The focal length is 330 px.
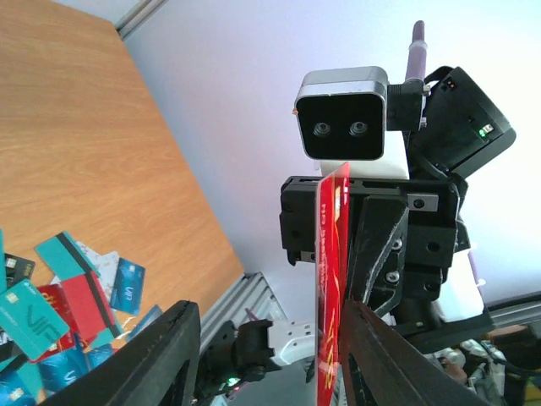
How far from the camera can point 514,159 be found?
64.5cm

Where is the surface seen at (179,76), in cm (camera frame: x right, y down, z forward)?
(-22.0, -31.0, 82.3)

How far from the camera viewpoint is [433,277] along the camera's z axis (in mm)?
189

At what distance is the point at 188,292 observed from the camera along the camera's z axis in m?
0.65

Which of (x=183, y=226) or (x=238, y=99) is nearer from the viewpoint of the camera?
(x=183, y=226)

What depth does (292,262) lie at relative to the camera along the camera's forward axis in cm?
23.2

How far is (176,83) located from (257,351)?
0.65 meters

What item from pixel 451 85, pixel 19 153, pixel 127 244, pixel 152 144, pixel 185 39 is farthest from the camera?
pixel 185 39

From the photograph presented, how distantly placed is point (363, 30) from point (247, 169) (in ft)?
1.31

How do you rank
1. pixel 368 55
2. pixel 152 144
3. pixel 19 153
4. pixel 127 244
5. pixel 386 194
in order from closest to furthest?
1. pixel 386 194
2. pixel 19 153
3. pixel 127 244
4. pixel 368 55
5. pixel 152 144

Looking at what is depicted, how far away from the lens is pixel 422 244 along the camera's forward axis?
7.67 inches

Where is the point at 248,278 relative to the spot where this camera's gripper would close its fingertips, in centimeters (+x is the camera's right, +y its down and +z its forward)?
(-5.2, 17.0, 76.8)

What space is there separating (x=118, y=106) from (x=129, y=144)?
9.2 centimetres

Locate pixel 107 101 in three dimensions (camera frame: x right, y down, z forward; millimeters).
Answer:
(-330, -205, 678)

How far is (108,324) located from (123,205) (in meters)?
0.21

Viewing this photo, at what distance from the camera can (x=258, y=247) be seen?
877mm

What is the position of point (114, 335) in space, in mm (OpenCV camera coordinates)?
(-225, 197, 481)

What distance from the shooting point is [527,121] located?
0.62 m

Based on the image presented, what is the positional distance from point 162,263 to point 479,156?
1.770 feet

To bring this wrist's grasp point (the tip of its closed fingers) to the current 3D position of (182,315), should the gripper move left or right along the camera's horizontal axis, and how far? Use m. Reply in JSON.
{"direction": "left", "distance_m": 0.022}

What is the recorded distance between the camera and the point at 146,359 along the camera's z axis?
0.06 m

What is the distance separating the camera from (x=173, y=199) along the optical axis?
72.7cm

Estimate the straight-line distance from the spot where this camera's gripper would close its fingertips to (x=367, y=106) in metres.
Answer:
0.10

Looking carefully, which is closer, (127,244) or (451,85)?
(451,85)

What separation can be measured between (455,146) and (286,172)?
1.903ft

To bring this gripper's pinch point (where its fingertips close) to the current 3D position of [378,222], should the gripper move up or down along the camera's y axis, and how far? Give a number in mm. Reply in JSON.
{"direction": "up", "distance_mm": 23}

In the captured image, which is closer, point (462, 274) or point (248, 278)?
point (462, 274)
